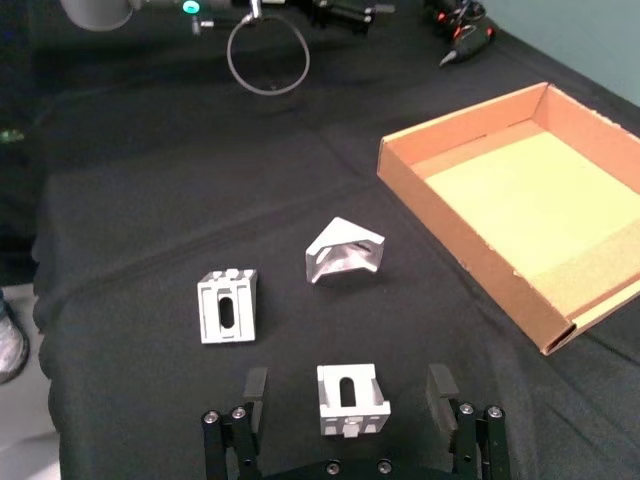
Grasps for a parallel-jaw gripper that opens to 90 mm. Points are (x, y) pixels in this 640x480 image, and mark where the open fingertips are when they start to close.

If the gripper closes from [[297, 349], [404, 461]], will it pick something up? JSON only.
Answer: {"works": true}

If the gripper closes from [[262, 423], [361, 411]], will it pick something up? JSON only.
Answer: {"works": false, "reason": "finger_hits_object"}

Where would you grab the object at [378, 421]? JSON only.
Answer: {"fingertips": [[299, 404], [396, 398]]}

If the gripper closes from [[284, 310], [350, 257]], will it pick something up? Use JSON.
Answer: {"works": false, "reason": "finger_hits_object"}

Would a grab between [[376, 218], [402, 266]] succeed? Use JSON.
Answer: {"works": false, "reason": "slips"}

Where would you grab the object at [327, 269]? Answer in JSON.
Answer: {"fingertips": [[311, 230], [356, 286]]}

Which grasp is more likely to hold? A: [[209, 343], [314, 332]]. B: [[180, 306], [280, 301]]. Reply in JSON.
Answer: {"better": "B", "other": "slips"}

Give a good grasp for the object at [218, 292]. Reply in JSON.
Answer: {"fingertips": [[190, 305], [271, 302]]}

